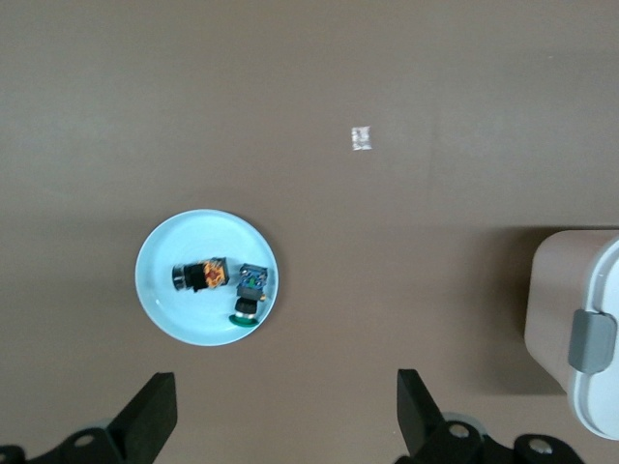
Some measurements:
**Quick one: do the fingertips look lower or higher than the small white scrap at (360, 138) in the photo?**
Lower.

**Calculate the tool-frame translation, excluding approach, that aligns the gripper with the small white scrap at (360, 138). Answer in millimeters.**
Right: 72 mm; up: 160 mm.

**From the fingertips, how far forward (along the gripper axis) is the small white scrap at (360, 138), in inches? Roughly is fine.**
13 in.

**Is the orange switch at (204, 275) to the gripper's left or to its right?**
Left.

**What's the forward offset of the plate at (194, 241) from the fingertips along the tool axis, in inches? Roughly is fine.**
13 in.

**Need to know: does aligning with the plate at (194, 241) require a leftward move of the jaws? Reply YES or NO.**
YES.

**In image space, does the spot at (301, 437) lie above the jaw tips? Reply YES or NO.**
NO.

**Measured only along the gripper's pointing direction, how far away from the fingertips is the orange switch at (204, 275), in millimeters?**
315 mm.

